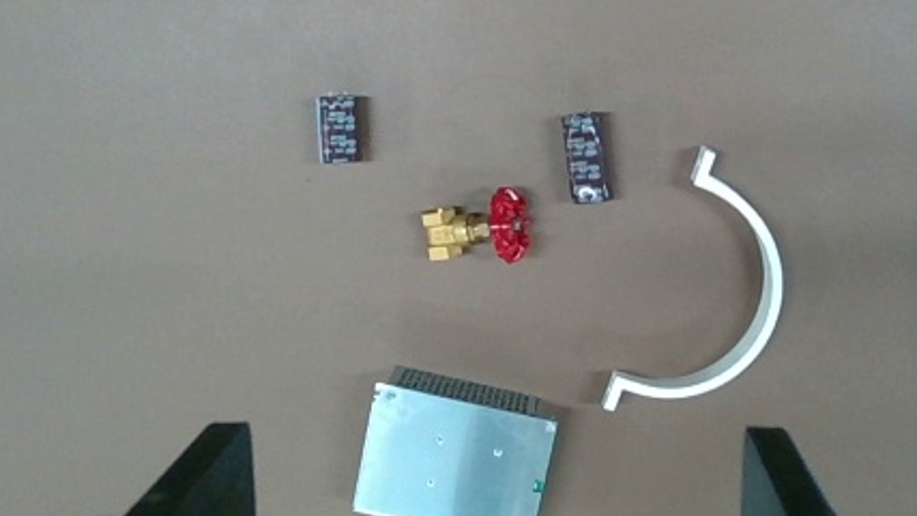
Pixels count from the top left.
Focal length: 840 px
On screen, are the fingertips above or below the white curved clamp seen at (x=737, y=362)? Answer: The fingertips appear below the white curved clamp seen at (x=737, y=362) in the image.
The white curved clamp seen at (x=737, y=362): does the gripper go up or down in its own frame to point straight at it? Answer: Move the gripper down.
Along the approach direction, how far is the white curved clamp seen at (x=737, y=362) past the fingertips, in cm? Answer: Roughly 40.9 centimetres.
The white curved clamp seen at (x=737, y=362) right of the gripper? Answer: Yes.
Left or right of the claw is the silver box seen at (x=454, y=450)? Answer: That's left.
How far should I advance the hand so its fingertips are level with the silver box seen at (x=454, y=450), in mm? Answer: Still 402 millimetres.
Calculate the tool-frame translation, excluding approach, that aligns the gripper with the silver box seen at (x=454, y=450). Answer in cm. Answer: Move 5.7 centimetres left and 17.8 centimetres down.
